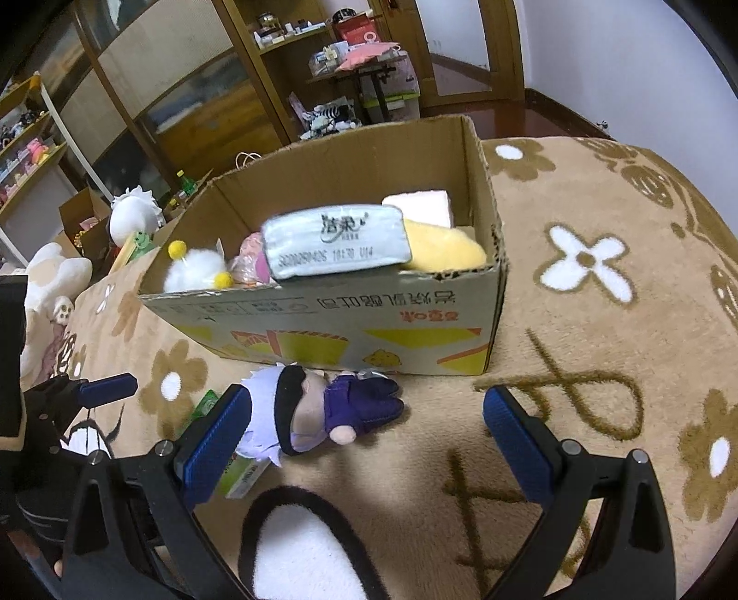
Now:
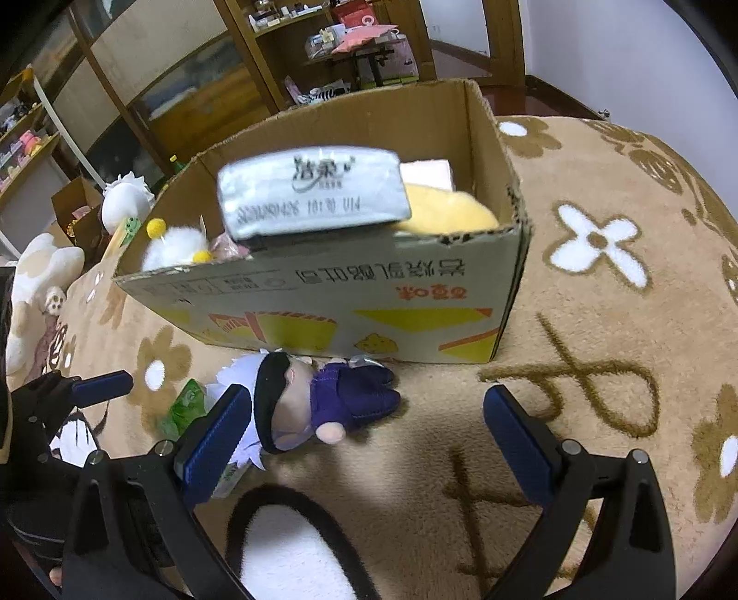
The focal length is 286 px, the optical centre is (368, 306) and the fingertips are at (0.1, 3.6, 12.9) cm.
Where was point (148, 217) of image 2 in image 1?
[168, 238]
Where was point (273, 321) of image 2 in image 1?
[291, 339]
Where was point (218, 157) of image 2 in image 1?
[234, 182]
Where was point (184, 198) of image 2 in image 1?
[202, 221]
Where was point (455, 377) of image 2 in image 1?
[452, 388]
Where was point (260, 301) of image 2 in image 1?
[282, 321]
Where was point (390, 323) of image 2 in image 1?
[395, 341]
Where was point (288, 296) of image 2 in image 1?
[308, 318]
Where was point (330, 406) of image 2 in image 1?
[342, 412]
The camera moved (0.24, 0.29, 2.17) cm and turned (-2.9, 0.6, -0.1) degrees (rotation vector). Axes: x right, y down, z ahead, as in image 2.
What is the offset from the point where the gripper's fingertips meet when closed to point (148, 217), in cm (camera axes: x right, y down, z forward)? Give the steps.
Same point in image 1: (168, 238)
Lens distortion: too large to triangulate
Depth ≈ 16.8 cm
Right of the camera ≈ -17.4 cm
Down from the camera ≈ -7.1 cm
Offset = (right, down, depth) − fingertips = (-17.4, -7.1, 16.8) − (0.1, 3.6, 12.9) = (-17.5, -10.7, 3.9) cm
Would closing now pinch that exact spot? no
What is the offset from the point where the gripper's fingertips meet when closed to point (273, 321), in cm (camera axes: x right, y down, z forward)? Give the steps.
Same point in image 1: (291, 339)
Lens distortion: too large to triangulate
Depth ≈ 14.2 cm
Right of the camera ≈ -4.9 cm
Down from the camera ≈ 0.8 cm
Offset = (right, down, depth) − fingertips = (-4.9, 0.8, 14.2) − (0.1, 3.6, 12.9) = (-5.0, -2.8, 1.3) cm
Would closing now pinch that exact spot? no
